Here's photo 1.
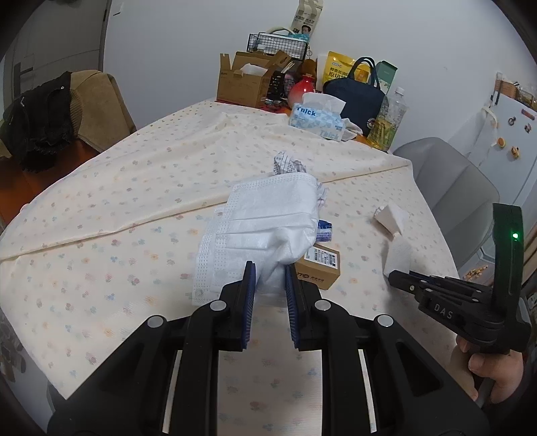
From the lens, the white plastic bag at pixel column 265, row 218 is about 0.127 meters away.
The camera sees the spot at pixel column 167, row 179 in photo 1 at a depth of 0.252 meters.
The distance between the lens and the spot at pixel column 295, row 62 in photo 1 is 0.714 meters.
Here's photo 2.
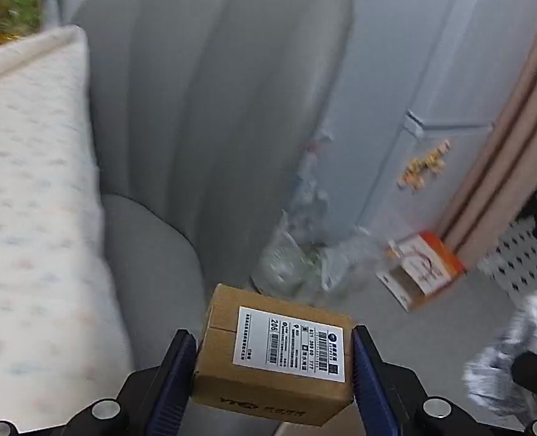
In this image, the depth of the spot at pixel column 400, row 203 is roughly 1.057 meters.
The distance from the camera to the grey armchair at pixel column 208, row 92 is 0.515 meters.
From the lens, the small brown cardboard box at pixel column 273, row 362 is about 0.102 meters away.
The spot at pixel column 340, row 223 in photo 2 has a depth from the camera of 1.164 meters.
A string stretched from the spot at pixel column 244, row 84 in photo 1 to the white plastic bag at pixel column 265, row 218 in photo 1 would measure 0.586 meters.
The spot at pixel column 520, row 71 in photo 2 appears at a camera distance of 0.926 meters.
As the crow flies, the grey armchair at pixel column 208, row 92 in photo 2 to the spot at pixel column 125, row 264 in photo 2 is 0.286 meters.
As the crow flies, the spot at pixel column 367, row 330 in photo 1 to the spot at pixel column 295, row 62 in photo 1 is 0.963 meters.
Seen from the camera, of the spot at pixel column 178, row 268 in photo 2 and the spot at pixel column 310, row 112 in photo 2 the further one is the spot at pixel column 178, row 268 in photo 2.
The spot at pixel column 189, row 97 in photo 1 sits 0.990 meters from the camera.
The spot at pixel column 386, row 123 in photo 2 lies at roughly 0.937 meters from the camera.
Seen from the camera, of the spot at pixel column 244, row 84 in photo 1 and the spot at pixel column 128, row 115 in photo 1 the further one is the spot at pixel column 244, row 84 in photo 1.
